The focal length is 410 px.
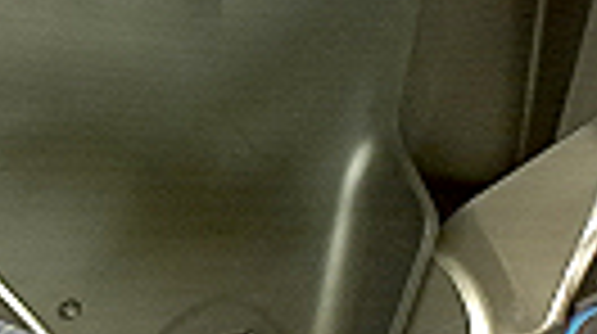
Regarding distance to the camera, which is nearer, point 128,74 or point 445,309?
point 128,74

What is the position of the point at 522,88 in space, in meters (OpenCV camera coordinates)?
(0.199, -0.070, 0.366)

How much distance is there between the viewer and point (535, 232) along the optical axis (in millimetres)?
208

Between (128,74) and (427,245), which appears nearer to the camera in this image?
(128,74)

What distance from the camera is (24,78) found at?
15.3cm

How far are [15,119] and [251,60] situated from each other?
10.1cm

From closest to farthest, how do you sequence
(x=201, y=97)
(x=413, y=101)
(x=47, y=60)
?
(x=47, y=60) < (x=201, y=97) < (x=413, y=101)

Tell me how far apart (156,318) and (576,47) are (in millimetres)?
381

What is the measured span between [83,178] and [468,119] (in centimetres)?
28.5

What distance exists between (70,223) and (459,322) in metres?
0.20

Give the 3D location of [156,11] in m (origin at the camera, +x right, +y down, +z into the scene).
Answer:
(-0.059, -0.064, 0.172)

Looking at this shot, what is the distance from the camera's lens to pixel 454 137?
33.0 cm

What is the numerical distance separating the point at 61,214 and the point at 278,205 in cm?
10.4

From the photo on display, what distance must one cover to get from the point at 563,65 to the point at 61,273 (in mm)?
398

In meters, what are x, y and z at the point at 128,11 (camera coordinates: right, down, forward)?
(-0.068, -0.062, 0.167)

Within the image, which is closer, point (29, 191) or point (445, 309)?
point (29, 191)

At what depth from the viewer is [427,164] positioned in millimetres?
321

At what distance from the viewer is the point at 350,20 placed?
0.728 feet

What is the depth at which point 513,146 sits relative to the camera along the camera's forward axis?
1.212 feet

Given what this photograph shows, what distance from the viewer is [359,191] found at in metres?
0.24

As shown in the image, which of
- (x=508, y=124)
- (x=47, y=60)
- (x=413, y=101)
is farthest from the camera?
(x=508, y=124)

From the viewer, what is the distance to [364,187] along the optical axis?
0.24m

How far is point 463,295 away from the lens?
0.22 metres
